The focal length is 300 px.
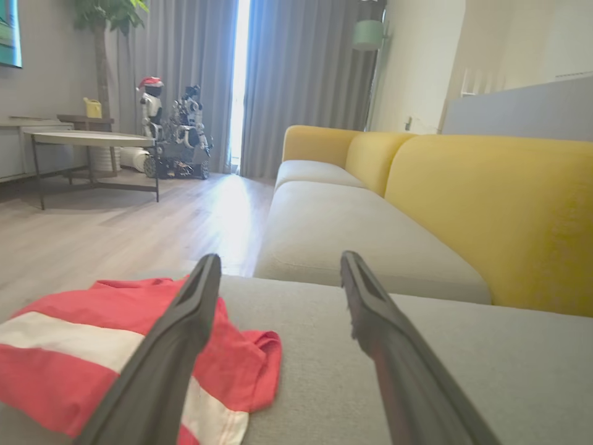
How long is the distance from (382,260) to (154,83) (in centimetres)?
354.3

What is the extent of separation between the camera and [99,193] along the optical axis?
7.449 feet

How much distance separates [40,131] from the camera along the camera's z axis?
194.0 cm

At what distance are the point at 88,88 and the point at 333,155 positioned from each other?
8.545ft

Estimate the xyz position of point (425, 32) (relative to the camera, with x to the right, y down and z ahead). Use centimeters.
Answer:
(93.0, -137.5, 225.3)

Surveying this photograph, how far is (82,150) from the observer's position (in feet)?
8.142

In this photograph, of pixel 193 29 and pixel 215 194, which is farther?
pixel 193 29

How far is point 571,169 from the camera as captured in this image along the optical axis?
64.3 cm

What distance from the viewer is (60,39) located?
2.567m

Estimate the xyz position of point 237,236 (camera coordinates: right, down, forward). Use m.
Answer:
(-0.349, 0.083, 1.774)

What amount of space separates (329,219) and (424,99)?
5.311 feet

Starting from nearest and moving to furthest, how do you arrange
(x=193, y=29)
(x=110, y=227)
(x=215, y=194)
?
(x=110, y=227) → (x=215, y=194) → (x=193, y=29)

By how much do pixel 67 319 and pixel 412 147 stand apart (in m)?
1.513

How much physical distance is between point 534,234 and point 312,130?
252.7 centimetres

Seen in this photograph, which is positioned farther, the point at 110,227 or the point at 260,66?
the point at 260,66

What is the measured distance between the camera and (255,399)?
0.269 metres

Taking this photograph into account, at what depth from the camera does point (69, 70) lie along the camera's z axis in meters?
2.705

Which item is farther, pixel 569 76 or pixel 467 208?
pixel 569 76

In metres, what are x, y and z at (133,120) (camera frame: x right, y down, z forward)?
(-2.006, -1.266, 3.640)

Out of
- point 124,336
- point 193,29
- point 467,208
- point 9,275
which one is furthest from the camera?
point 193,29

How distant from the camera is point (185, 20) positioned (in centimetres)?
340.3

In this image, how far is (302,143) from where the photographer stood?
3.009 metres

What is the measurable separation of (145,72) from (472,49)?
337.3 centimetres
